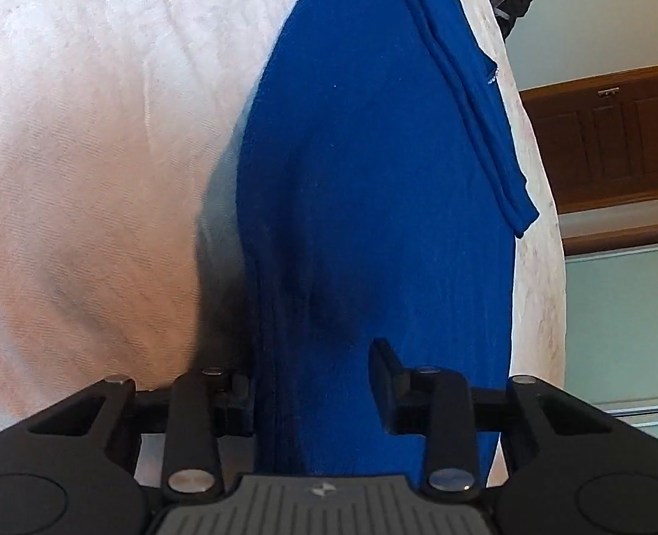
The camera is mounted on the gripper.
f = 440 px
| far object the spot at pixel (578, 174) vs the spot at pixel (576, 92) | The spot at pixel (578, 174) |
| nearer of the spot at pixel (376, 481) and the spot at pixel (631, 327) | The spot at pixel (376, 481) |
| measured depth of the spot at pixel (538, 32) | 6.7 ft |
| range to the spot at pixel (657, 194) | 7.5 ft |
| the spot at pixel (462, 59) camera depth | 1.3 ft |
